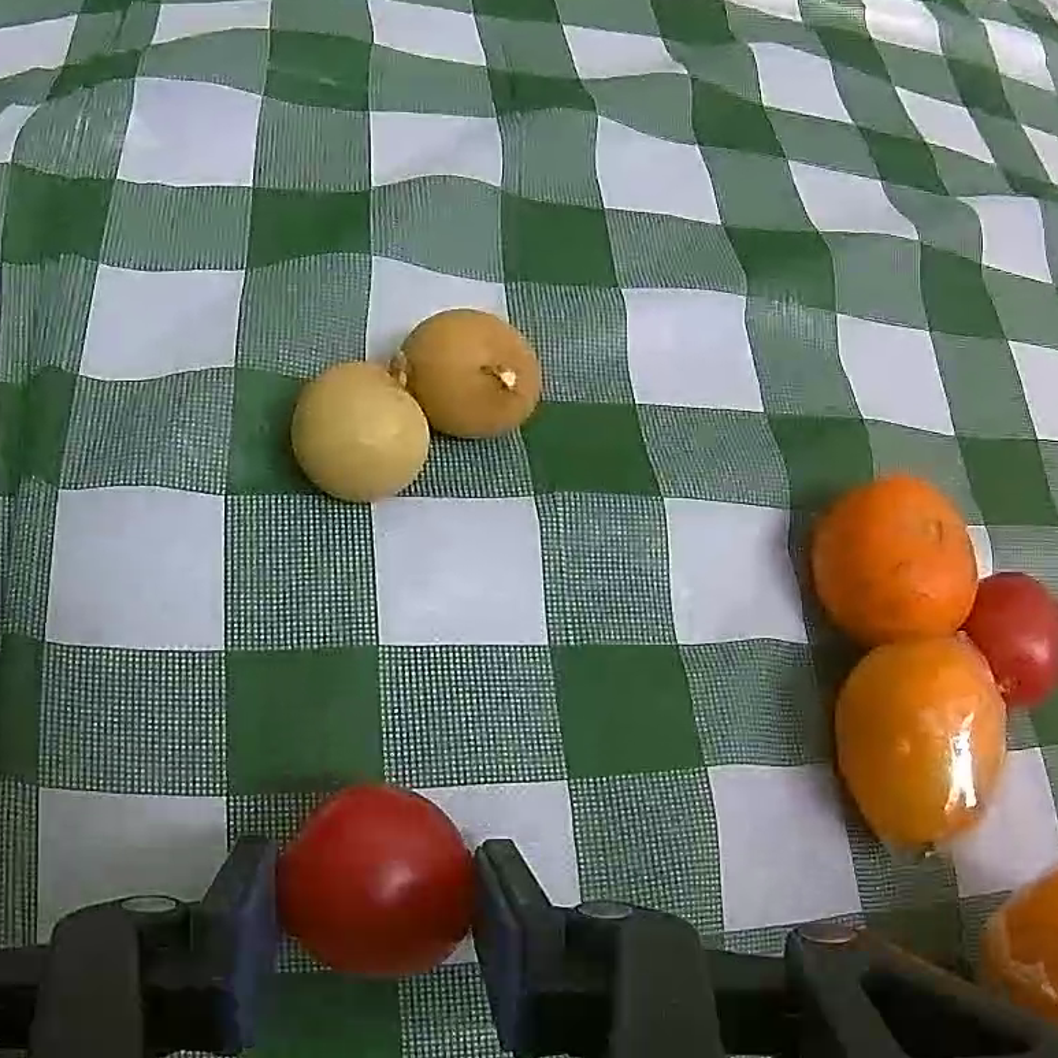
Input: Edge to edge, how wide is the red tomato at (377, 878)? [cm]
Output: 2.8 centimetres
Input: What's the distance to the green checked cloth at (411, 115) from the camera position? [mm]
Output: 240 millimetres
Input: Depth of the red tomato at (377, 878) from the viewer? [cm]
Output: 13.9 centimetres
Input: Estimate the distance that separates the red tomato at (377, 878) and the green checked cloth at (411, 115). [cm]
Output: 19.4 centimetres
